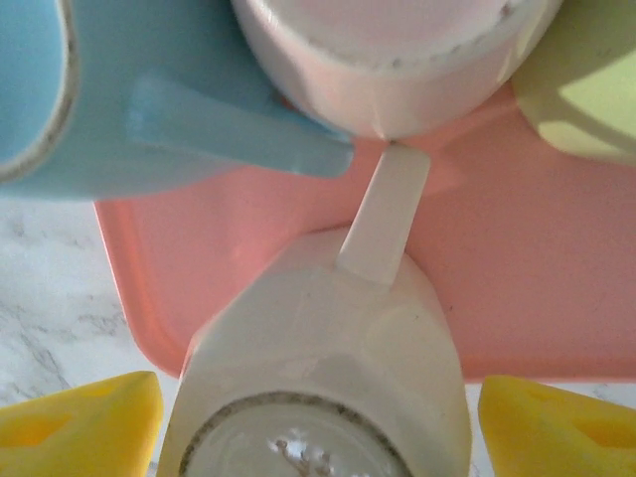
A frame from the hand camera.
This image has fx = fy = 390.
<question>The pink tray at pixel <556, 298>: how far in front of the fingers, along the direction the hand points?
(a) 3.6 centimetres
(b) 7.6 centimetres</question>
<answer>b</answer>
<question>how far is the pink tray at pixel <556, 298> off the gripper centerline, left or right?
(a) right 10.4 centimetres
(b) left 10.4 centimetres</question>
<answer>a</answer>
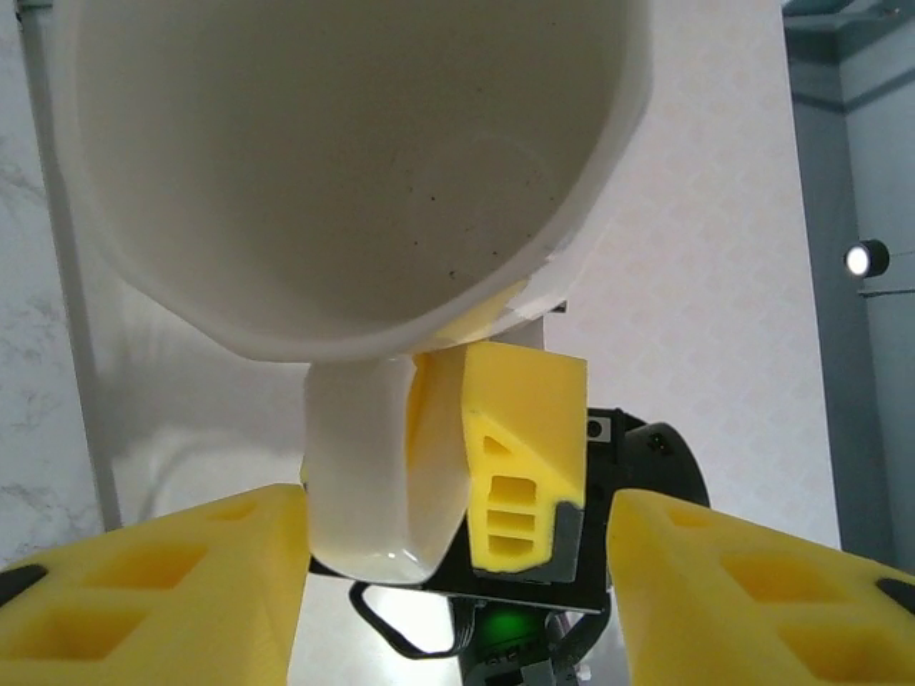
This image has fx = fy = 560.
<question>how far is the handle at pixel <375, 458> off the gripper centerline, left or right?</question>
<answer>Left 1.3 centimetres</answer>
